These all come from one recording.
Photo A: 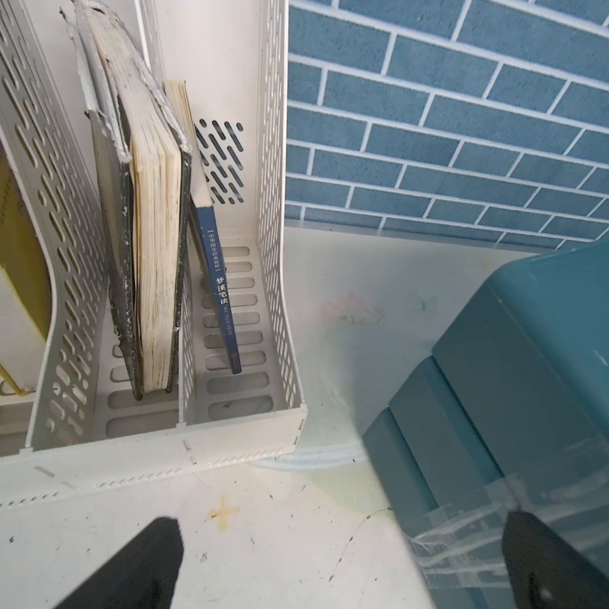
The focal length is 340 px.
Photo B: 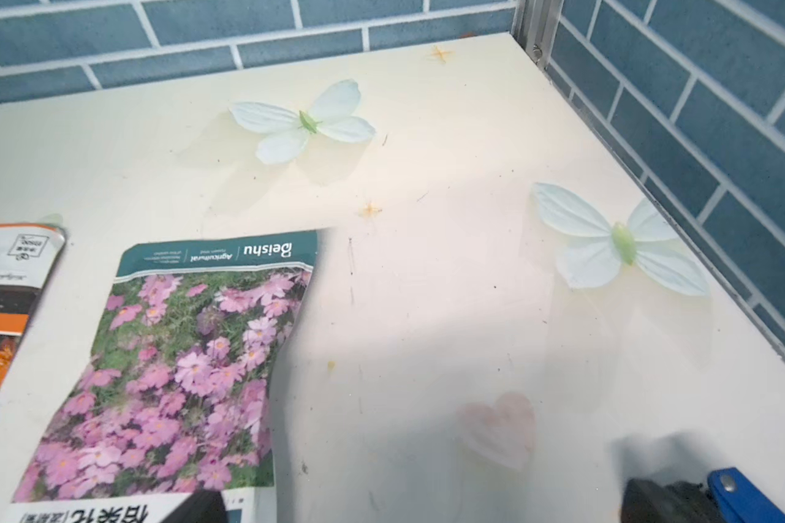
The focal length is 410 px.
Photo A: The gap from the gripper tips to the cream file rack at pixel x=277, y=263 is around 23.6 centimetres.
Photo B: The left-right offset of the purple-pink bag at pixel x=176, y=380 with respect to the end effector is 11.2 centimetres to the left.
